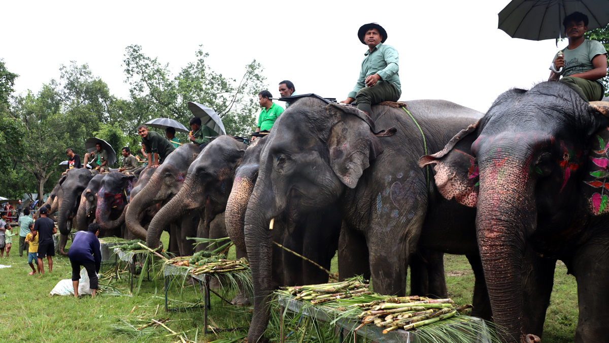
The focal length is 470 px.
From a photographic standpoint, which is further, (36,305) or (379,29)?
(36,305)

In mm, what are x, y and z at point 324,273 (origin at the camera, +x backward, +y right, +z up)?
(-5453, 233, -1185)

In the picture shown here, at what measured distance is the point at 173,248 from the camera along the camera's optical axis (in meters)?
10.3

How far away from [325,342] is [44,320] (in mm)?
4634

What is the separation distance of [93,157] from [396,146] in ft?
50.4

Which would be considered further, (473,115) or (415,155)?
(473,115)

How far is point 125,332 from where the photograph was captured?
557 centimetres

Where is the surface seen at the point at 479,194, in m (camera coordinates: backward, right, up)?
(-3.06, 1.15, -0.15)

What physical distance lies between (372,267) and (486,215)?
1.42m

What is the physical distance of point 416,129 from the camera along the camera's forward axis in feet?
15.2

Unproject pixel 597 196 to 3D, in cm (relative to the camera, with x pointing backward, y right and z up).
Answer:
(-316, 197, -17)

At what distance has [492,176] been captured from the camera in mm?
3020

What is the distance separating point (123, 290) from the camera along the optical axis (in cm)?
823

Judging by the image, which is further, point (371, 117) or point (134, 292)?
point (134, 292)

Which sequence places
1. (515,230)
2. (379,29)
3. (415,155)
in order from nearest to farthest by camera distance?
(515,230) < (415,155) < (379,29)

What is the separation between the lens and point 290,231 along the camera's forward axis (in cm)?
530

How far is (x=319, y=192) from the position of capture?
4273 mm

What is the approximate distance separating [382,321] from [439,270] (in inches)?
138

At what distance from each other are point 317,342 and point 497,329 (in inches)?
49.9

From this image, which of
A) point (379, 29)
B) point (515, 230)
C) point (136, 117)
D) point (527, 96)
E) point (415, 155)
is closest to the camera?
point (515, 230)

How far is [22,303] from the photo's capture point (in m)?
7.34

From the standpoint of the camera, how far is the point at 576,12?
13.2 feet

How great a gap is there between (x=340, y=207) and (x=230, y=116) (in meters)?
25.2
